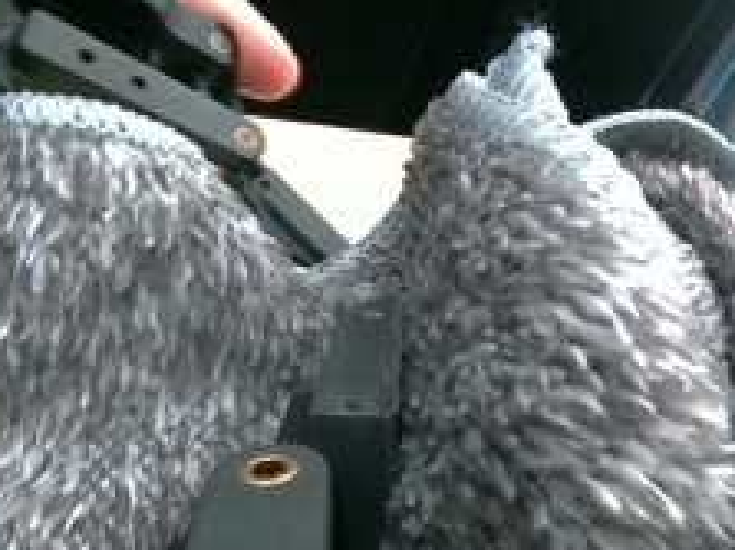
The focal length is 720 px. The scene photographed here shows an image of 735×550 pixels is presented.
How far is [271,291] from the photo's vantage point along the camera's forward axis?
0.319 feet

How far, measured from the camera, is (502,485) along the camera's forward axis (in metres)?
0.07

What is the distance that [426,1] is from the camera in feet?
4.44

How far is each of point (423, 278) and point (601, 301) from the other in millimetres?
26

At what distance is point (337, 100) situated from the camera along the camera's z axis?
1368 millimetres

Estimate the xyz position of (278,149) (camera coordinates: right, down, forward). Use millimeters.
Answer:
(-64, -92, 546)

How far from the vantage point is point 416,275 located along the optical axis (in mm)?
92

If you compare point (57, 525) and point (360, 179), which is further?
point (360, 179)

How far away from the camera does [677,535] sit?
0.198 ft

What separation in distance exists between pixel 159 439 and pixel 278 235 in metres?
0.07

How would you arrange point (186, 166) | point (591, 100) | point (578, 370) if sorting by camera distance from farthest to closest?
point (591, 100) → point (186, 166) → point (578, 370)

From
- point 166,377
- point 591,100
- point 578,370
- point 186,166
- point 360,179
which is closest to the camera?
point 578,370

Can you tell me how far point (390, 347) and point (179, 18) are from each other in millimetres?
100

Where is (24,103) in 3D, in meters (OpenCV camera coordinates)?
(-0.049, -0.025, 0.110)

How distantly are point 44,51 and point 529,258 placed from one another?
0.335 ft

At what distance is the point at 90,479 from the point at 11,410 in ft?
0.04

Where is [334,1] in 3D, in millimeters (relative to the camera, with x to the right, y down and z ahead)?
(-50, -455, 1230)

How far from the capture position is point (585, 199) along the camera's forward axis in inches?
3.03

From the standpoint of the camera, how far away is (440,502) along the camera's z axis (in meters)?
0.07

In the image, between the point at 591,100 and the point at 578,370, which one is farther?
the point at 591,100

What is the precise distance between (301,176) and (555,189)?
1.500 ft

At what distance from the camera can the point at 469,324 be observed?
0.256 ft

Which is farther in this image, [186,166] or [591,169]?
[186,166]
